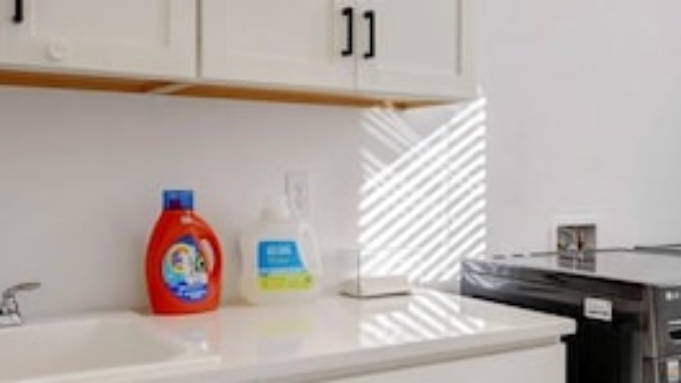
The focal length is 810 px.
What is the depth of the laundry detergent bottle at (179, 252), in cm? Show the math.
Opposite edges: (183, 189), (183, 314)
Actual size ≈ 28.8 cm
Size in pixels = 314 - 189 = 125 px
Distance = focal length × actual size / size in pixels = 810 × 28.8 / 125 = 186.6 cm
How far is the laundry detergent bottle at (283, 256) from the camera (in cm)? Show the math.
Opposite edges: (279, 194), (279, 302)
Actual size ≈ 26.7 cm
Size in pixels = 302 - 194 = 108 px
Distance = focal length × actual size / size in pixels = 810 × 26.7 / 108 = 200.2 cm
